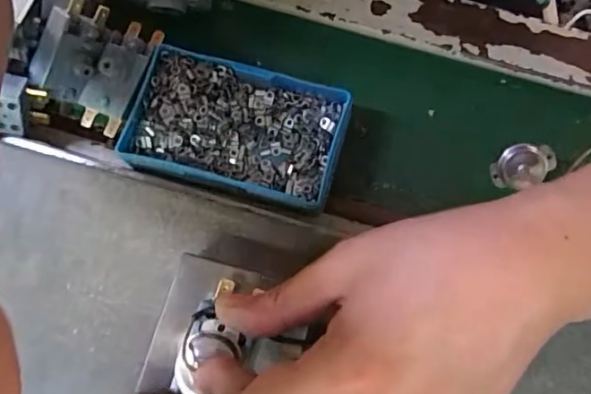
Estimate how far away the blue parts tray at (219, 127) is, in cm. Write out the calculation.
Endpoints: (132, 101), (339, 153)
Physical span ≈ 12.1 cm
Span in the image = √((339 − 132)² + (153 − 101)²) = 213 px
Focal length ≈ 520 px
Distance = focal length × physical span / span in the image = 520 × 12.1 / 213 = 29.5 cm
